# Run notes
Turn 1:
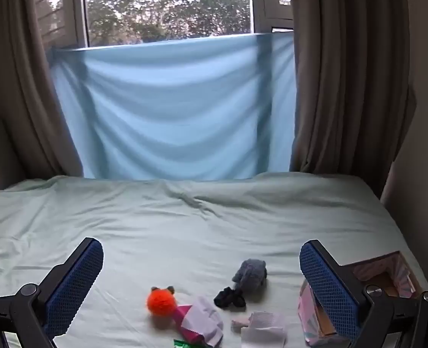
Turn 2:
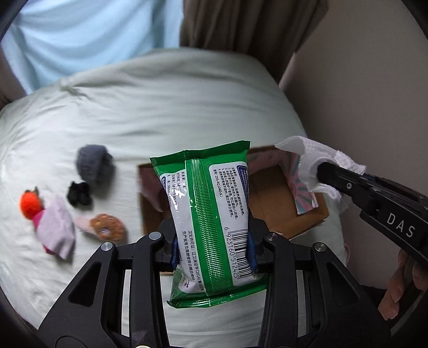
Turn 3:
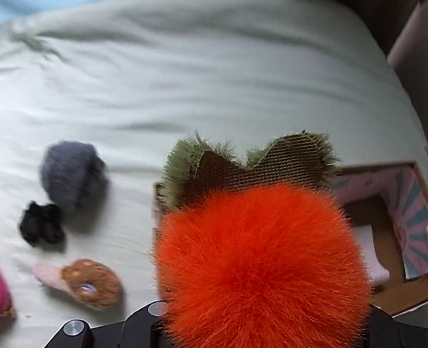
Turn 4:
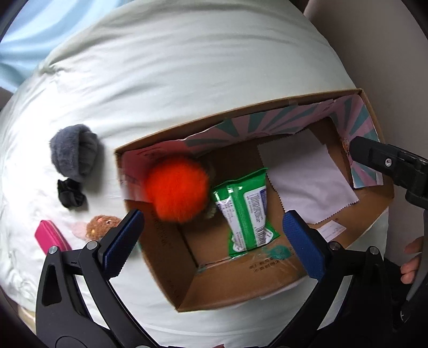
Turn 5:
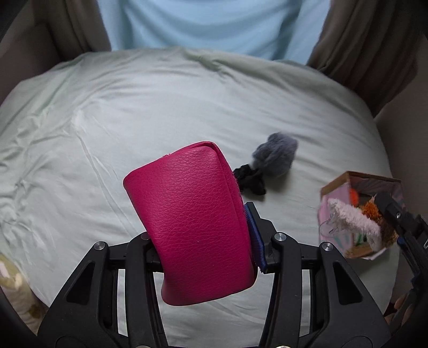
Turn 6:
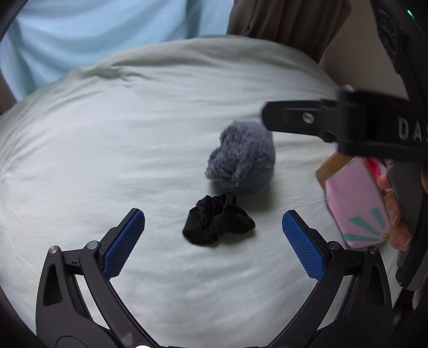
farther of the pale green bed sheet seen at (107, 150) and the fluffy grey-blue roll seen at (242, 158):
The pale green bed sheet
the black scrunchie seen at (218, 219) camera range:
17 cm
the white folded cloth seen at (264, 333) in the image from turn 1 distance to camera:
44 cm
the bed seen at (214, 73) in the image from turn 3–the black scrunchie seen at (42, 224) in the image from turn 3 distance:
36 cm
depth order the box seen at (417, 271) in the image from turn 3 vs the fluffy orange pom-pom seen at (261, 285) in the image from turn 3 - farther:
The box
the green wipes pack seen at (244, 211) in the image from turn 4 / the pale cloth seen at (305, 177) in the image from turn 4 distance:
11 cm
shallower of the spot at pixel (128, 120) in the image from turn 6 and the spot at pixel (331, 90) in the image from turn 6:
The spot at pixel (128, 120) in the image from turn 6
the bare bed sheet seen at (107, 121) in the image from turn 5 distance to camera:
38 cm
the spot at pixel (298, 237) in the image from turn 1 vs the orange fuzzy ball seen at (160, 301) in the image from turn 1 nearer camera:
The orange fuzzy ball seen at (160, 301) in the image from turn 1
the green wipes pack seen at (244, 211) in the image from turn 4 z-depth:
18 cm
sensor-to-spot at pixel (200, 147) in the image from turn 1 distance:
120 cm
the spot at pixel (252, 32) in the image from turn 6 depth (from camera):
48 cm
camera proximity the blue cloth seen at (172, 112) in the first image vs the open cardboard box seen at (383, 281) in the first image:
The open cardboard box
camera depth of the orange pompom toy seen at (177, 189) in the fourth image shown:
15 cm
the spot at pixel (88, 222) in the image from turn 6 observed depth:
16 cm
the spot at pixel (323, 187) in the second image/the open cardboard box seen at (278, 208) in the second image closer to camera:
The spot at pixel (323, 187) in the second image
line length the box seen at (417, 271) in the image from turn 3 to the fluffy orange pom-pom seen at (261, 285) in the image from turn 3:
35 cm
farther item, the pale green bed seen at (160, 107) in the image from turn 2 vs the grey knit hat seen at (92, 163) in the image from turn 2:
The pale green bed
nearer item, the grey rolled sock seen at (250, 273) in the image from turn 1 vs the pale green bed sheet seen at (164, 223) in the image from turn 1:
The grey rolled sock
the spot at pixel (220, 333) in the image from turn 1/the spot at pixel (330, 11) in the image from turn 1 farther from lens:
The spot at pixel (330, 11) in the image from turn 1
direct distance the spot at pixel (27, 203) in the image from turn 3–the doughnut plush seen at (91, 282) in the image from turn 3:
18 cm
